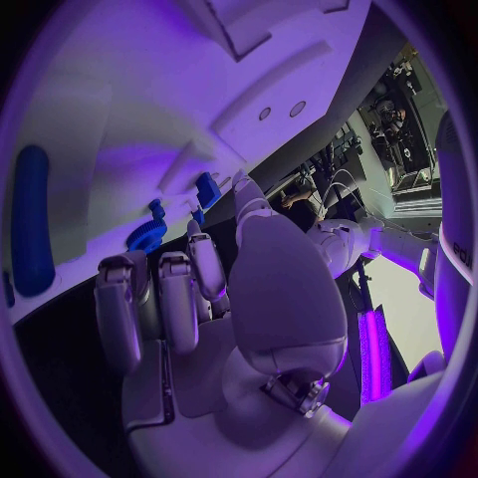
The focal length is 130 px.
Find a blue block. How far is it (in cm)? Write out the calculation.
Location: (209, 193)
Endpoints: (197, 194), (216, 185)
Size in pixels = sqrt((216 - 197)^2 + (194 - 185)^2) = 21 px
Actual size: about 2.2 cm
Depth = focal length * actual size / size in pixels = 130 * 2.2 / 21 = 13.6 cm
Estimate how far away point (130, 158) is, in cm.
6.5
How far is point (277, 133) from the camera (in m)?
0.158
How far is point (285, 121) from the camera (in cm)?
13.7
